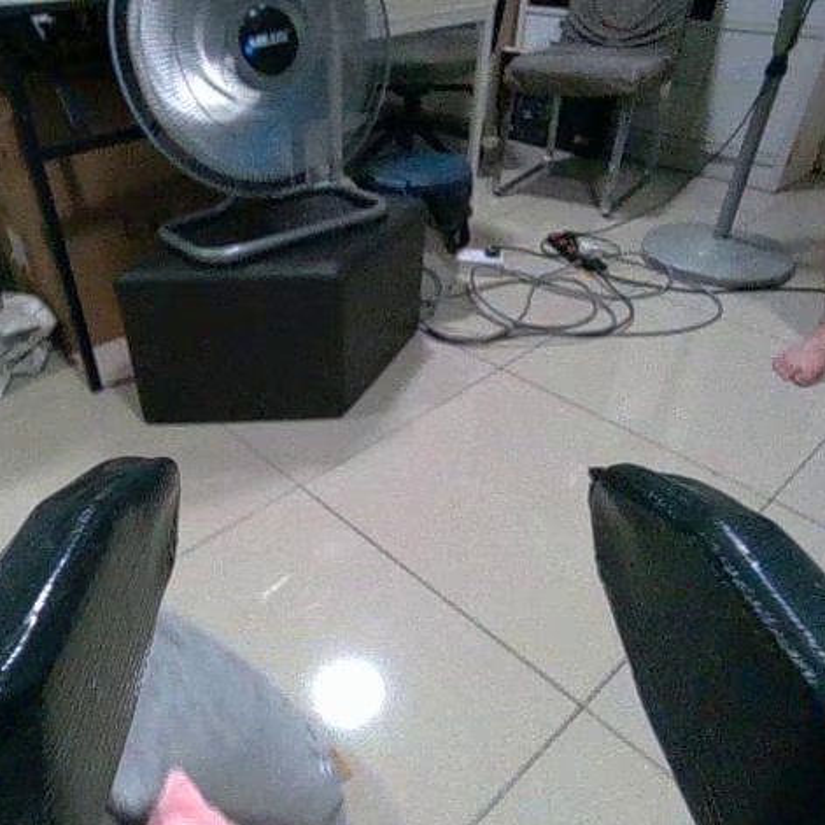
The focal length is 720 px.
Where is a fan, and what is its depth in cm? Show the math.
Position in the image: (258, 95)
Edges: (144, 131), (370, 131)
Apparent span = 370 - 144 = 226 px
Real span: about 37.0 cm
Depth = focal length * real span / apparent span = 720 * 37.0 / 226 = 117.9 cm
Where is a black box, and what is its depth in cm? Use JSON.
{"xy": [316, 289], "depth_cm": 112.1}
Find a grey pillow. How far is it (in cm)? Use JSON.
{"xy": [214, 719], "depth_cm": 57.5}
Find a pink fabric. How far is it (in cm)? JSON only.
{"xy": [179, 813], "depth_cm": 46.1}
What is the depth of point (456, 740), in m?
0.828
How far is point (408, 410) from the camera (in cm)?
129.2
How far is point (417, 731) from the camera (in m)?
0.836
